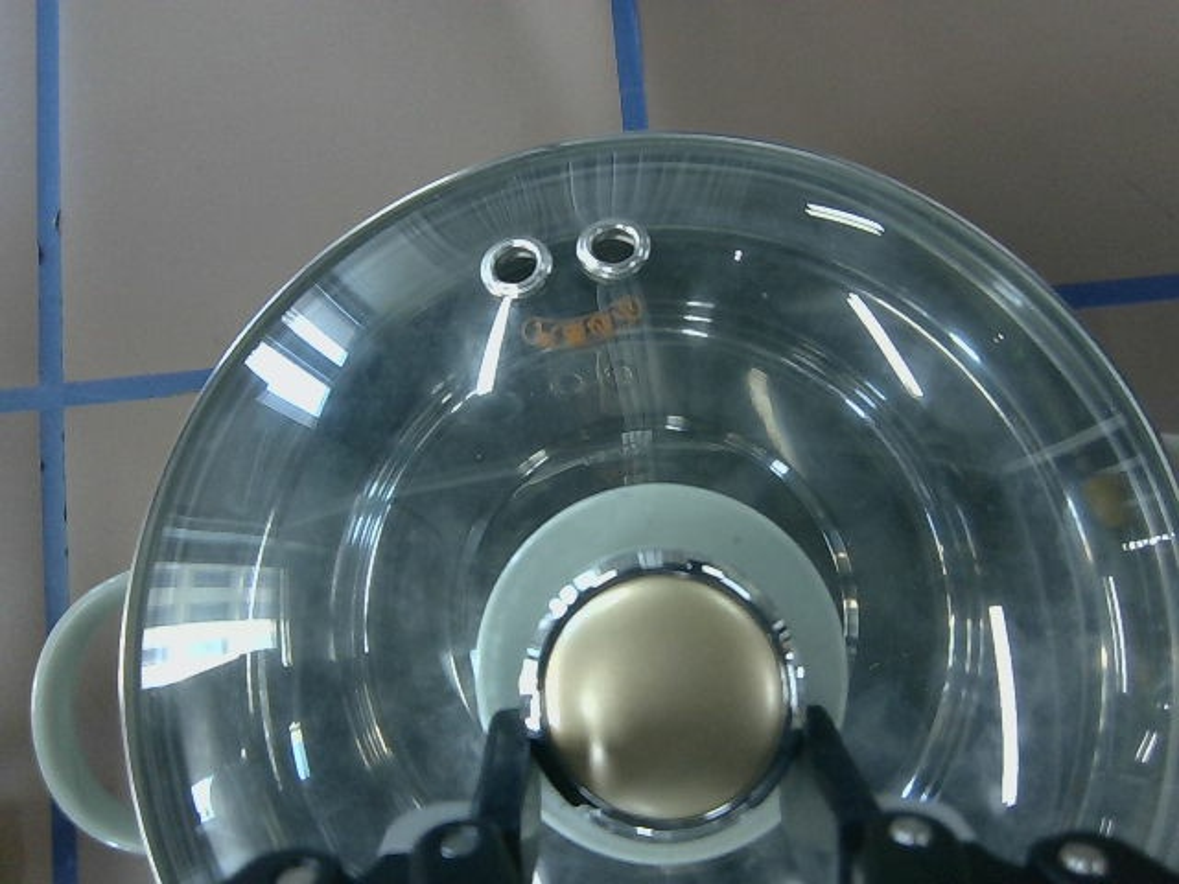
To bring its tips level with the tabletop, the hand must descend 163 mm.
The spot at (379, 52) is 0 mm above the tabletop.
